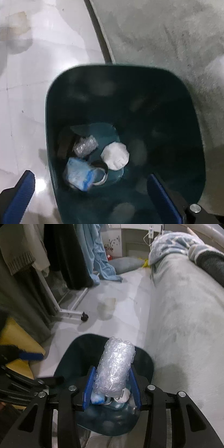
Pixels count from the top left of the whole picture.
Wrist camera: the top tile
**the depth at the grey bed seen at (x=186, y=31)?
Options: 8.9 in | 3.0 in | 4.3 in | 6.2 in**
8.9 in

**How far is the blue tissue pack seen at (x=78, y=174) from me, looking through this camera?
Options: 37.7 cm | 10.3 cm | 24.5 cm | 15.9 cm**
37.7 cm

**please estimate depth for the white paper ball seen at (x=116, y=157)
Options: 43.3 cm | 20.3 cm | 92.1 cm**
43.3 cm

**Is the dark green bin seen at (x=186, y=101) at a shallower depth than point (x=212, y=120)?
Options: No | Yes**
No

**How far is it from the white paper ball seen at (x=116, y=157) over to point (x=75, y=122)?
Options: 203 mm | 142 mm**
142 mm

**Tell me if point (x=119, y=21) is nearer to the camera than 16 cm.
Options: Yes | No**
No

